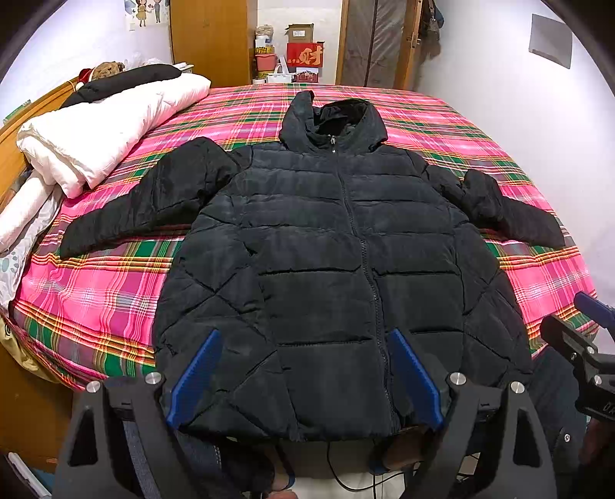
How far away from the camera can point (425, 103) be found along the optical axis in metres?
0.852

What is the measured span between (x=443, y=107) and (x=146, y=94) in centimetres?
130.0

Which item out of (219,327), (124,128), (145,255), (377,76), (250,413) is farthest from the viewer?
(377,76)

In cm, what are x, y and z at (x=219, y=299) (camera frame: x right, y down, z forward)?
(-9.2, 3.9, 24.1)

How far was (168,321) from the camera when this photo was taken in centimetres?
21.3

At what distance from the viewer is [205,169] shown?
340mm

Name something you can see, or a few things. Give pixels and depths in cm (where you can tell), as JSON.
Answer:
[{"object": "pink checked bed", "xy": [100, 299]}, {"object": "big black puffy hooded coat", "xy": [331, 261], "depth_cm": 27.7}]

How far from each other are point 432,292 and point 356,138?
14.68 inches

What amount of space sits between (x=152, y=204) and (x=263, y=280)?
24.3 centimetres

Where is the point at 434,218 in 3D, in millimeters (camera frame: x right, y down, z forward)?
(213, -73, 337)

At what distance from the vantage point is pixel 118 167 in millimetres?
499

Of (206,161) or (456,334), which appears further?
(206,161)

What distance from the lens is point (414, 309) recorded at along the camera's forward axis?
24.4 cm

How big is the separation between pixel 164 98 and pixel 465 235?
1.051 meters

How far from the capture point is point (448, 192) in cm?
37.4

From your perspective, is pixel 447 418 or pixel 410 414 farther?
pixel 410 414

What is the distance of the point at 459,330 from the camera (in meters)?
0.227

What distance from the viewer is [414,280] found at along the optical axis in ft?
0.870
